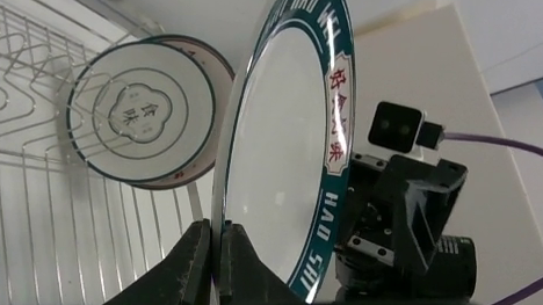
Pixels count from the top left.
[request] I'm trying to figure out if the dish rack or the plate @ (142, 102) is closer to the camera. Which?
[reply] dish rack
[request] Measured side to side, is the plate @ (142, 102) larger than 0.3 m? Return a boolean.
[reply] False
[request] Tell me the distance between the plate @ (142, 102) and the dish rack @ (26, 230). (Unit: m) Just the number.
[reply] 0.200
